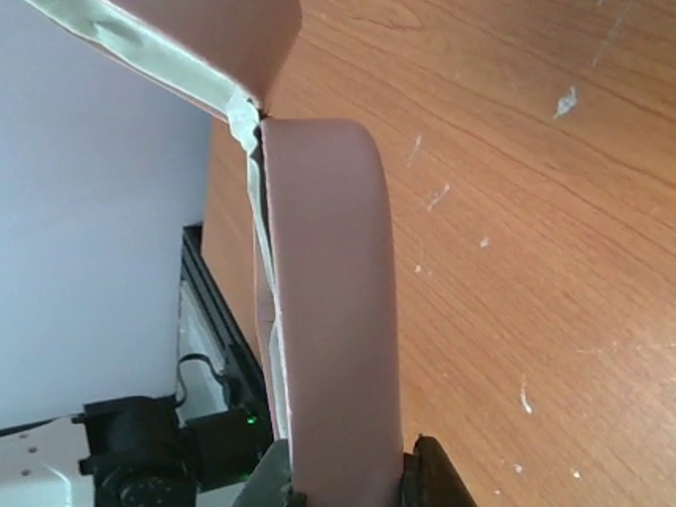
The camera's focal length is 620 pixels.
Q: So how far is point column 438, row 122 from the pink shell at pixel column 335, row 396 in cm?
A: About 23.2 cm apart.
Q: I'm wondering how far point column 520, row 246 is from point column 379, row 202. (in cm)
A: Looks like 18.5 cm.
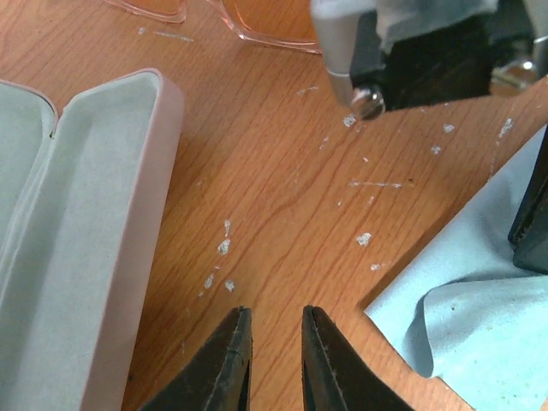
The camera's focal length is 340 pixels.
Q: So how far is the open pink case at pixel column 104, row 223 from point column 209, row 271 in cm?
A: About 4.7 cm apart.
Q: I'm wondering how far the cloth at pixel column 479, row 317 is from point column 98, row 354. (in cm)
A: Looks like 13.6 cm.
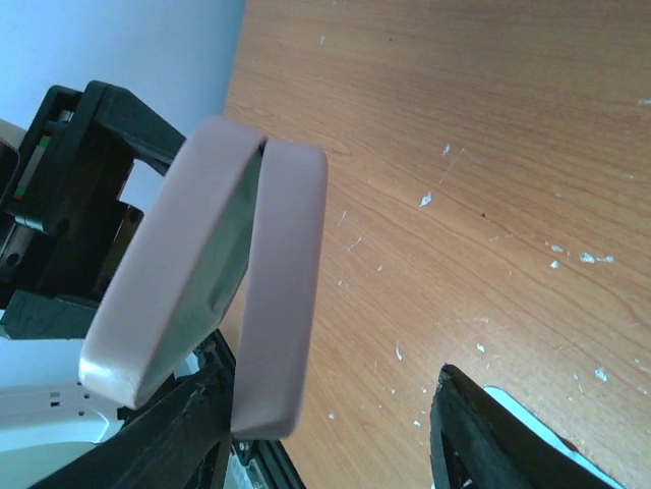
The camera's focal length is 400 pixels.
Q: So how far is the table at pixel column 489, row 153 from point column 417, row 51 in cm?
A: About 10.7 cm apart.
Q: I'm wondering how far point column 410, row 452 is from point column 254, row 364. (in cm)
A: Looks like 27.0 cm.
